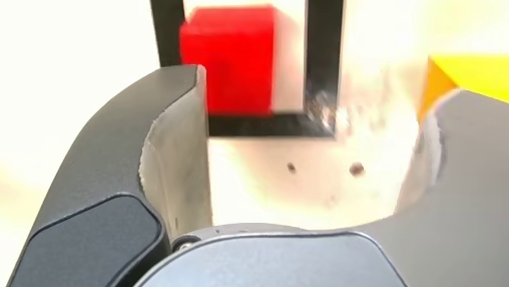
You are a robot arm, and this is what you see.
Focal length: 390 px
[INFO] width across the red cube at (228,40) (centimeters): 3.9
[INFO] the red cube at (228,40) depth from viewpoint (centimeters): 16.5
